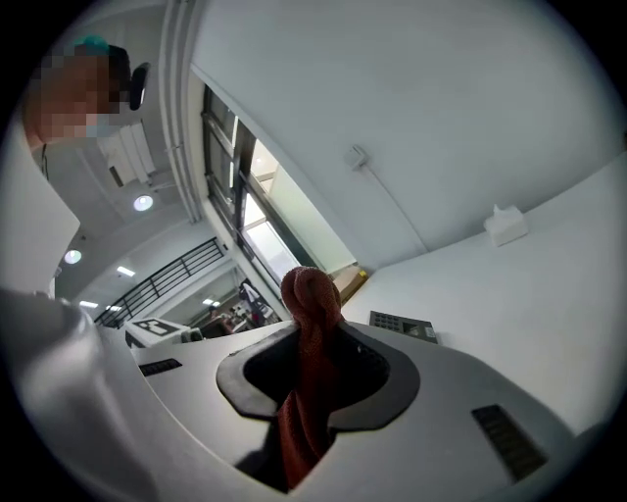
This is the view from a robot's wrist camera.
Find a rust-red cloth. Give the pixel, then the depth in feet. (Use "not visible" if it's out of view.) [311, 313], 0.3ft
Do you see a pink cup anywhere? no
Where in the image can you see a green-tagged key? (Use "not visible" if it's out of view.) not visible
